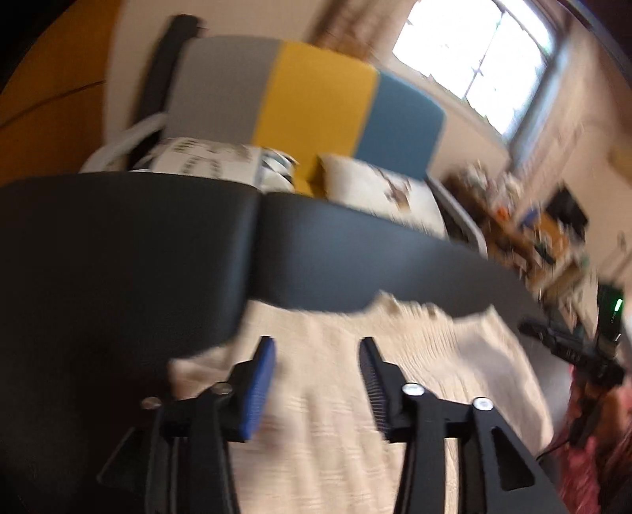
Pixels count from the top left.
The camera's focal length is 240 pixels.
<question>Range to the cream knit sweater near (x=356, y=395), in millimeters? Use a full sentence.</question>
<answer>Relative to the camera, the cream knit sweater near (x=356, y=395) sits at a depth of 177 mm.</answer>
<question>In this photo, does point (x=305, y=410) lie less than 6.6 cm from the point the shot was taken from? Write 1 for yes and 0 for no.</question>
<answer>0</answer>
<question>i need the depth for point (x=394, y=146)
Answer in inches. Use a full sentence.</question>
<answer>From where the picture was taken, point (x=394, y=146) is about 33.3 in away.</answer>
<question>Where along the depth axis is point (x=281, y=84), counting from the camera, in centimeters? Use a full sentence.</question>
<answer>The distance between the lens and point (x=281, y=84) is 64.6 cm.</answer>
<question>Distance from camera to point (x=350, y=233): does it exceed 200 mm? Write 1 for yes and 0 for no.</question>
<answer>1</answer>
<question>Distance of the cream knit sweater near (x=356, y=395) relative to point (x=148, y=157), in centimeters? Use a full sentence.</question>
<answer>In the real scene, point (x=148, y=157) and the cream knit sweater near (x=356, y=395) are separated by 74.4 cm, point to point.</answer>
